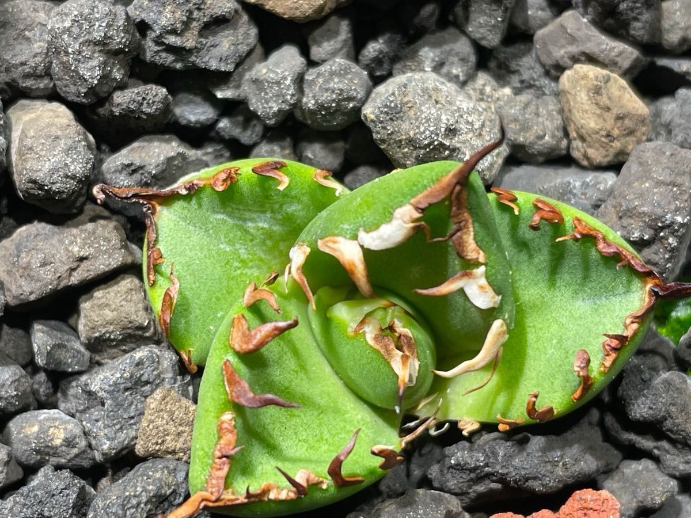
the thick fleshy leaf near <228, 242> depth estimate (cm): 7.5
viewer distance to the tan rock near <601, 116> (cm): 8.4
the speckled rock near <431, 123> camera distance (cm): 8.0
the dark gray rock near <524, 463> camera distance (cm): 7.4
